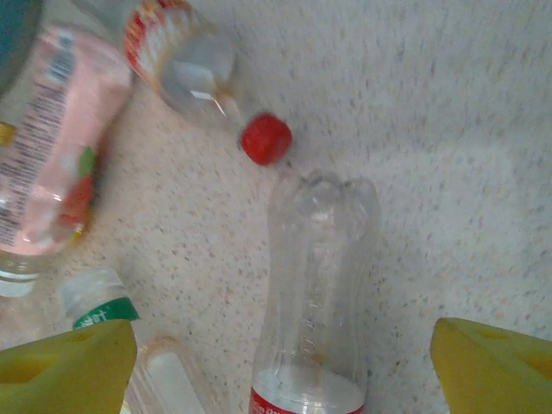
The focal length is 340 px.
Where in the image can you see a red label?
(272, 409)

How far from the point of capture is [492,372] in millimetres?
68

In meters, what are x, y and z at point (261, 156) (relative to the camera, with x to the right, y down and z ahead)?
(-0.009, -0.033, 0.205)

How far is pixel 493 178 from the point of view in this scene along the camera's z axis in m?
0.195

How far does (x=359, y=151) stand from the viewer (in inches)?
8.76

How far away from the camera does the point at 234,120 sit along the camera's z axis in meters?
0.214

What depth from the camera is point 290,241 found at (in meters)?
0.230

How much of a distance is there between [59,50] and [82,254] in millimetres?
160

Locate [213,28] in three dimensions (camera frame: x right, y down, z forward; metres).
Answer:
(-0.042, -0.120, 0.220)

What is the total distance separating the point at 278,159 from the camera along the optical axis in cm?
21.6

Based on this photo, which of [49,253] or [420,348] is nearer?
[420,348]

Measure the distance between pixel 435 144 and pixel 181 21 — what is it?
176mm

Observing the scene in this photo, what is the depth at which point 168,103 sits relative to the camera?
22.2 cm

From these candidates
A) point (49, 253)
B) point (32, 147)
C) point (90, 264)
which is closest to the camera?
point (32, 147)

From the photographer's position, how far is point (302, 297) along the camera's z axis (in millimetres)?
223

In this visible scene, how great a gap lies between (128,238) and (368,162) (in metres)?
0.196

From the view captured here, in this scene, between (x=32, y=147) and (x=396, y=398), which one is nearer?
(x=396, y=398)

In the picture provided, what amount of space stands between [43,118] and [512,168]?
30.7 cm
